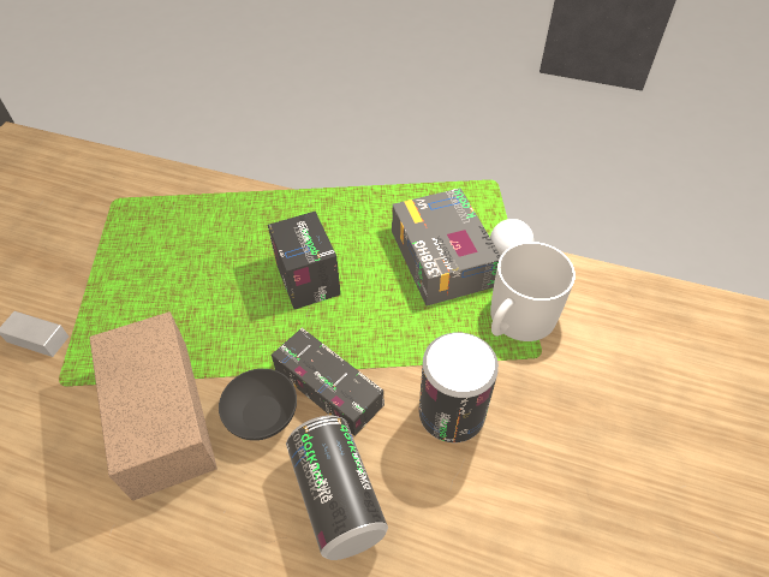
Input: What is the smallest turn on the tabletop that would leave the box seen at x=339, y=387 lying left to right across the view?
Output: 41°
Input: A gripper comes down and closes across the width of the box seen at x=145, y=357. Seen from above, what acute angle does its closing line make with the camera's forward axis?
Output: 68°
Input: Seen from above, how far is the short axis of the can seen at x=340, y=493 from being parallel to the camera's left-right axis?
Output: 21°
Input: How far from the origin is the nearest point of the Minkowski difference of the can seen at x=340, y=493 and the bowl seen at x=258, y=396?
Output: 19 millimetres
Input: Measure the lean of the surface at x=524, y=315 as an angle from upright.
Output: 1°
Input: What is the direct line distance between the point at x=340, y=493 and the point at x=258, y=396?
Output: 180 millimetres
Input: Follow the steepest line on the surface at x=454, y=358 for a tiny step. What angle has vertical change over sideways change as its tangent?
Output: 0°
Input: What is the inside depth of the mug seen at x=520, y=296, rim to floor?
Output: 83 millimetres
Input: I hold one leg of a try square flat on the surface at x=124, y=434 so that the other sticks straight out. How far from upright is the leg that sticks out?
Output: 0°
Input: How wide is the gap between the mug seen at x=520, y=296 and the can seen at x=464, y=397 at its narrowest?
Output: 59 millimetres
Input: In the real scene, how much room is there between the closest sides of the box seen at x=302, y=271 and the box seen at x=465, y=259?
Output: 97 millimetres
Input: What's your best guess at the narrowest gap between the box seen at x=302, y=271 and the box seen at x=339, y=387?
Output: 54 millimetres
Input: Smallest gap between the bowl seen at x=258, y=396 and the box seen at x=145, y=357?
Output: 18 millimetres
